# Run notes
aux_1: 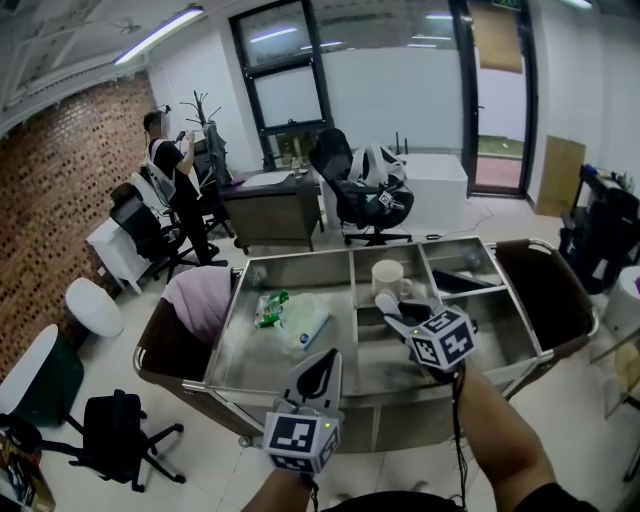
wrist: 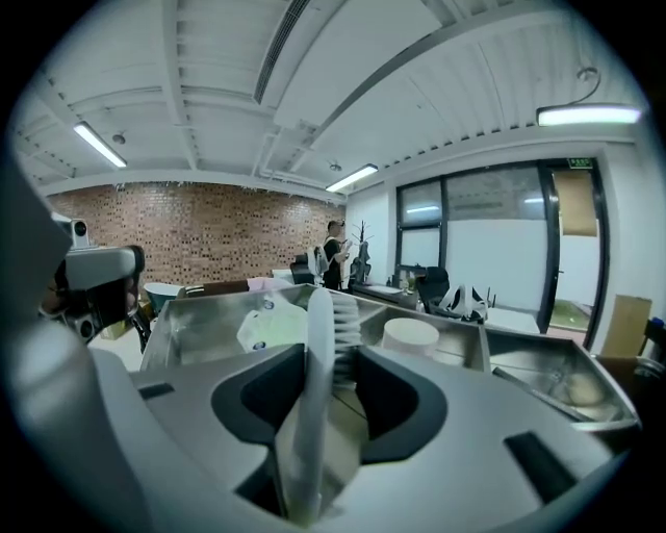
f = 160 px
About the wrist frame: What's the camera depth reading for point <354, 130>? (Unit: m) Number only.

1.82

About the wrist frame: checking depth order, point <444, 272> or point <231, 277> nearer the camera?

point <444, 272>

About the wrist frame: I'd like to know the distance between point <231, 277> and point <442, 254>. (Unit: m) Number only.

4.06

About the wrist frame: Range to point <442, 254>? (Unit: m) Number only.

2.35

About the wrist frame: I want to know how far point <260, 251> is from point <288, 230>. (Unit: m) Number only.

0.80

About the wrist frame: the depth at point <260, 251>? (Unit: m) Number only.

3.25

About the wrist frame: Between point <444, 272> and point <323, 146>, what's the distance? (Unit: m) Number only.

2.55

